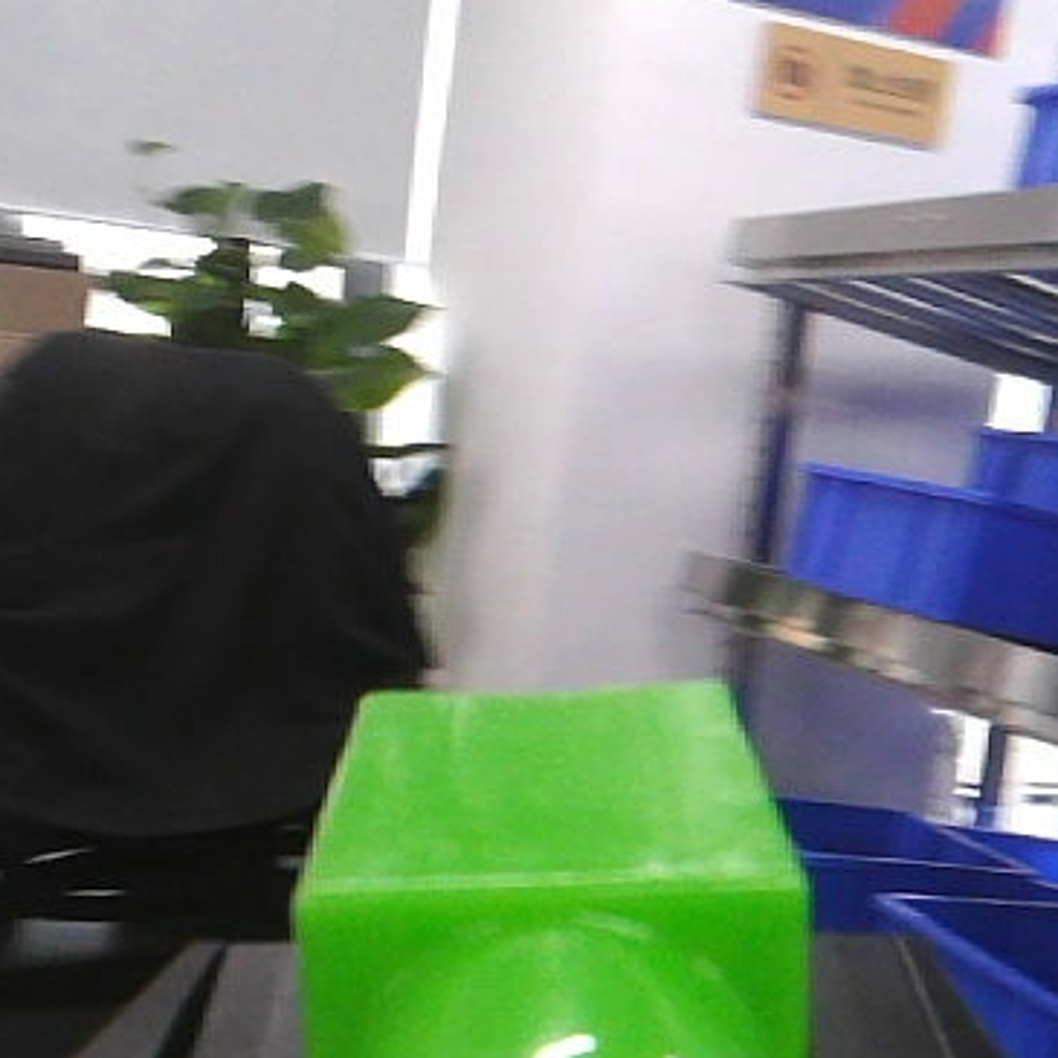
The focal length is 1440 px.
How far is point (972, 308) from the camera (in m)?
2.03
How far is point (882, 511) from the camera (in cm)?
188.6
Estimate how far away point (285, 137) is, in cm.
283.8
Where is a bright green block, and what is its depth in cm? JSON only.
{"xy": [555, 914], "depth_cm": 8.5}
